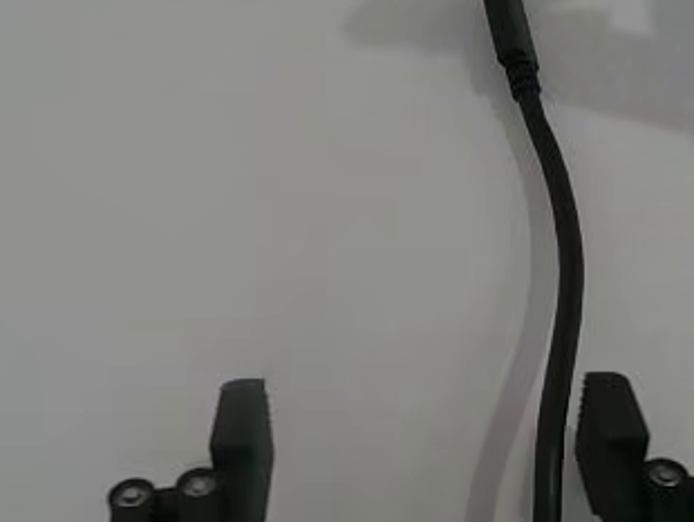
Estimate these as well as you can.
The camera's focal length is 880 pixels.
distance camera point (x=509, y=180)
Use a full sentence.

Point (x=509, y=180) sits 22.2 cm from the camera.

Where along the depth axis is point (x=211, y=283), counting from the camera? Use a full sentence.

The camera depth at point (x=211, y=283) is 22.7 cm.

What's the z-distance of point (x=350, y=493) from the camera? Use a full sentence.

The distance from the camera to point (x=350, y=493) is 19.3 cm.

